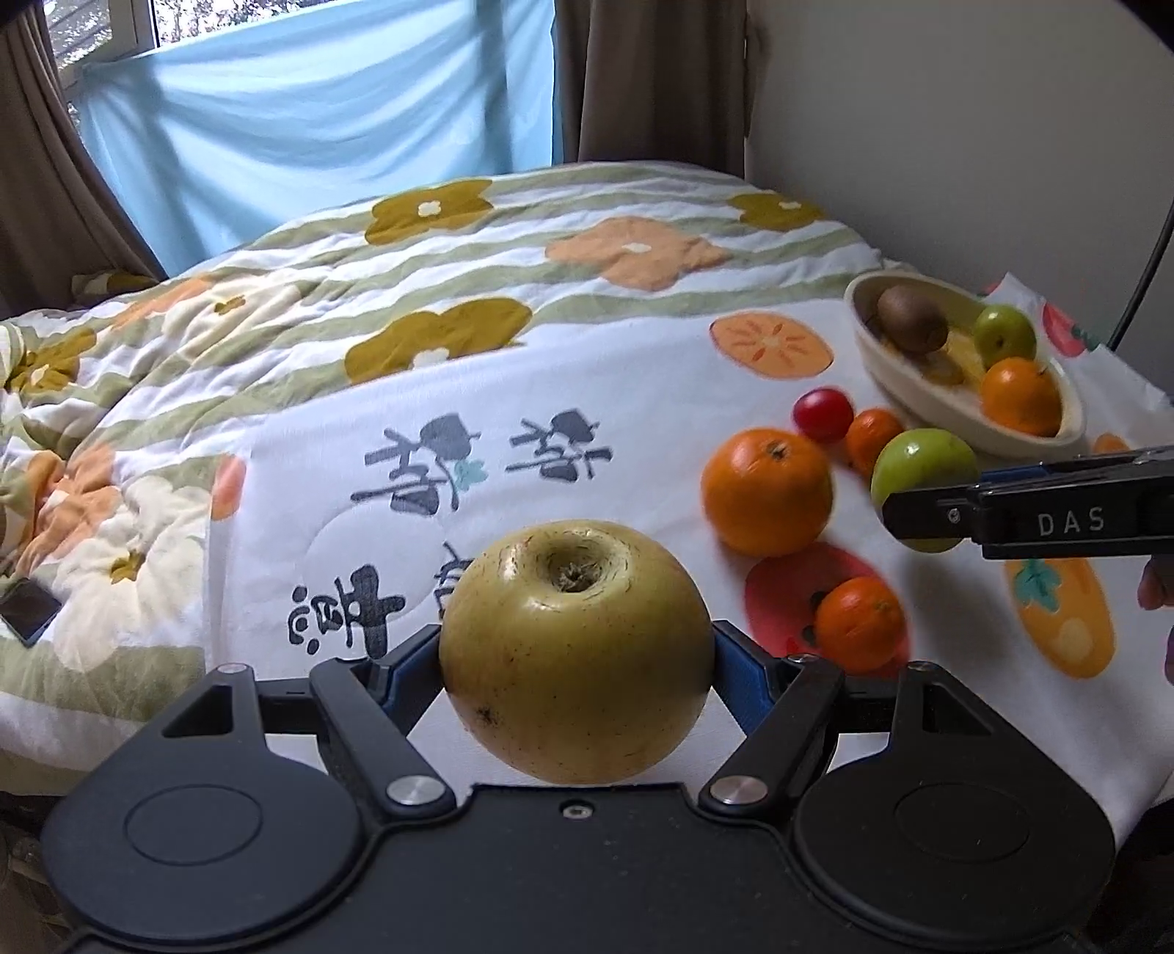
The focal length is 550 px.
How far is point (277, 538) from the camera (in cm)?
24.4
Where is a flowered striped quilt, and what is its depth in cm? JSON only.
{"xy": [136, 402], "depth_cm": 65.6}
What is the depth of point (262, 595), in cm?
22.1
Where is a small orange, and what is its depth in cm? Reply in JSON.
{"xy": [768, 481], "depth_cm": 21.0}
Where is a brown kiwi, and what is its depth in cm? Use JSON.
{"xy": [910, 316], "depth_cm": 31.3}
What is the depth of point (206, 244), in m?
1.138
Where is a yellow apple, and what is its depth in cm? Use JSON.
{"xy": [577, 641], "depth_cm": 10.7}
